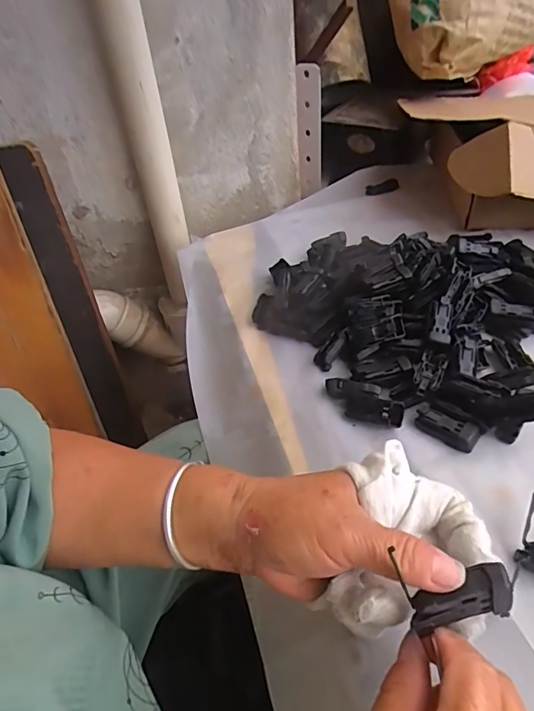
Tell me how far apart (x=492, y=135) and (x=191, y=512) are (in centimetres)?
49.7

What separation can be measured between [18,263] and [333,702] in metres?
0.596

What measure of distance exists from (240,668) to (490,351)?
0.361m

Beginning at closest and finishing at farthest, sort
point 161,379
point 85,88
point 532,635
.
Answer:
point 532,635, point 85,88, point 161,379

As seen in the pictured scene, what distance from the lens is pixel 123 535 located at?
280mm

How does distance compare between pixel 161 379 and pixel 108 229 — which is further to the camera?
pixel 161 379

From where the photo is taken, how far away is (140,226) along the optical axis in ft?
2.310

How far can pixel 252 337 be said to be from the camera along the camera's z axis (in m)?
0.482

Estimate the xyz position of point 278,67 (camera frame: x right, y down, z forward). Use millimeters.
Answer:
(15, -364, 592)

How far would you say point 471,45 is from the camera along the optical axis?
2.025ft

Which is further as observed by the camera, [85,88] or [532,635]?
[85,88]

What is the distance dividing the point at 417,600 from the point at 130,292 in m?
0.672

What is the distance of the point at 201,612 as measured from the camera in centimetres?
46.9

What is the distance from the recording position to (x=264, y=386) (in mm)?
427

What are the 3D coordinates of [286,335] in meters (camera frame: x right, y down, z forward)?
(0.020, -0.020, 0.467)

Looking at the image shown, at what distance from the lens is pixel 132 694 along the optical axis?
29.0 cm

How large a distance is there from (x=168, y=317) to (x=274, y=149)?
0.303 metres

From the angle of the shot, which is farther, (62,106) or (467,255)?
(62,106)

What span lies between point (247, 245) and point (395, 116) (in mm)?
298

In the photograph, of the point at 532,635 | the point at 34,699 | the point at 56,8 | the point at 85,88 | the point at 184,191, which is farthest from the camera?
the point at 184,191

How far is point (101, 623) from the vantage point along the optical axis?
280 mm

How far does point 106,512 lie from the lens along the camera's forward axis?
27.8 cm

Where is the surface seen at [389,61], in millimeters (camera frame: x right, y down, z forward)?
(181, -434, 693)
